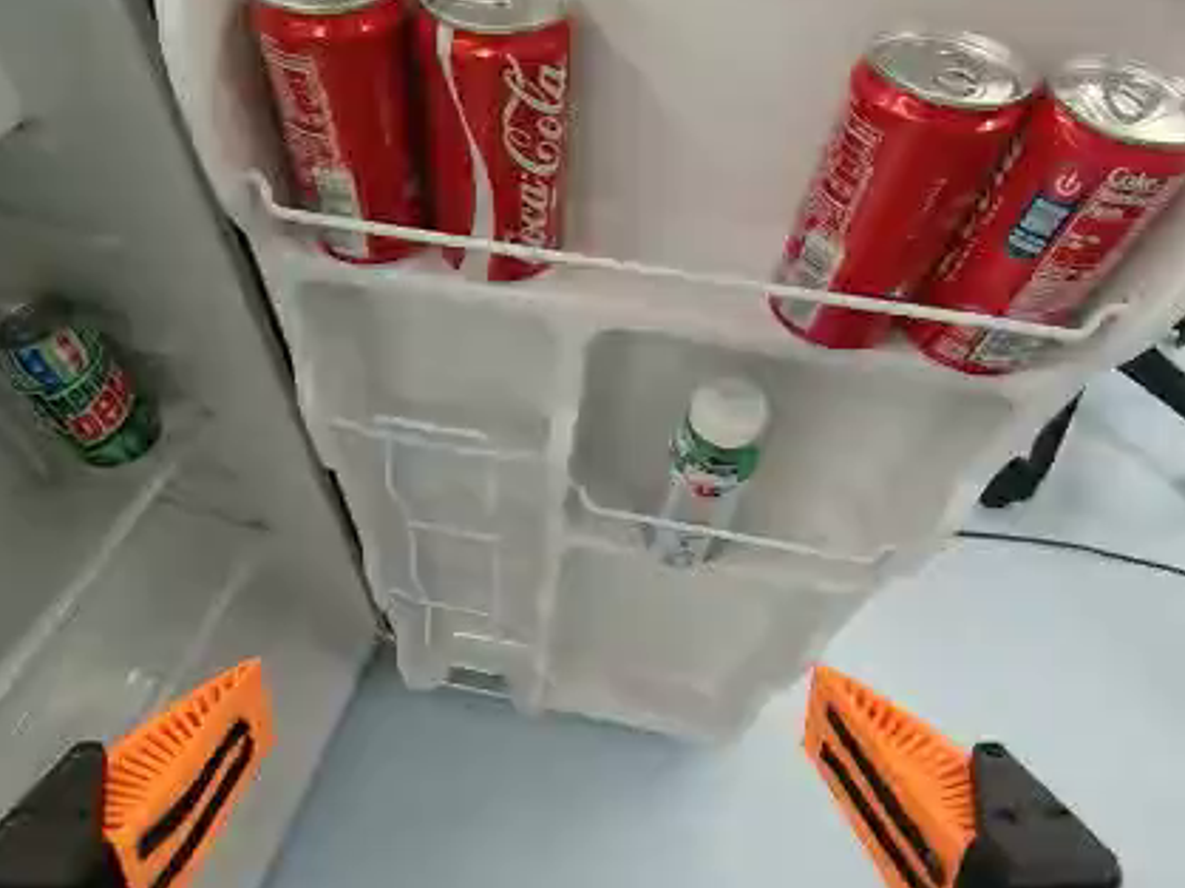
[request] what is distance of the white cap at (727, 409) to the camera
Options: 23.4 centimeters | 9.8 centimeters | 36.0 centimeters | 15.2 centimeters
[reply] 36.0 centimeters
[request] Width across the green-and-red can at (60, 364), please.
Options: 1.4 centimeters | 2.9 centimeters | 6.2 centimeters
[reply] 6.2 centimeters
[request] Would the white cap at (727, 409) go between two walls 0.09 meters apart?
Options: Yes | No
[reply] Yes
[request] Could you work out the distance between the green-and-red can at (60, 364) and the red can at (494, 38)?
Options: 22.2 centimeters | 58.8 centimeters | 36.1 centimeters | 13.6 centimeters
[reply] 36.1 centimeters
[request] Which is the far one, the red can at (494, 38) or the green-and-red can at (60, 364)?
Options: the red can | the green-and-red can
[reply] the green-and-red can
